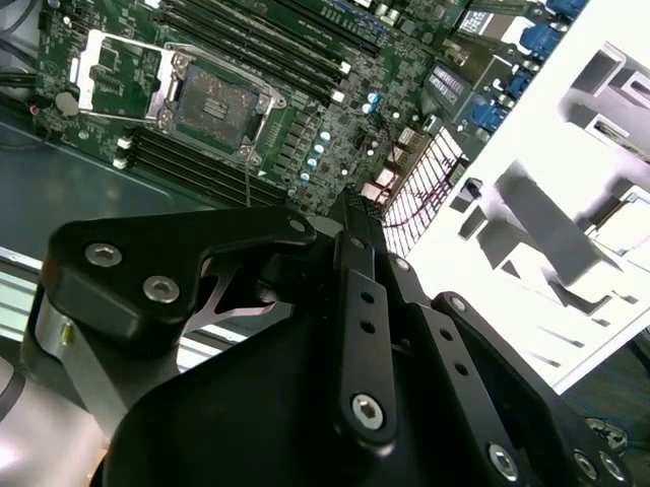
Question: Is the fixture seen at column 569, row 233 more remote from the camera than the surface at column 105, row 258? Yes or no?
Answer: Yes.

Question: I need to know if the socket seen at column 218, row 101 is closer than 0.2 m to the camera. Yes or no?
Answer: No.

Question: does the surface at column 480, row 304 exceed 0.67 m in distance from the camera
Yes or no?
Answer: No.

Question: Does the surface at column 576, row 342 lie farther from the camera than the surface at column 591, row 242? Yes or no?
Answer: Yes.

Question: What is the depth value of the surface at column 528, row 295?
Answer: Approximately 0.452 m.

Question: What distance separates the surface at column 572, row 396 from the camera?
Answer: Approximately 1.753 m.

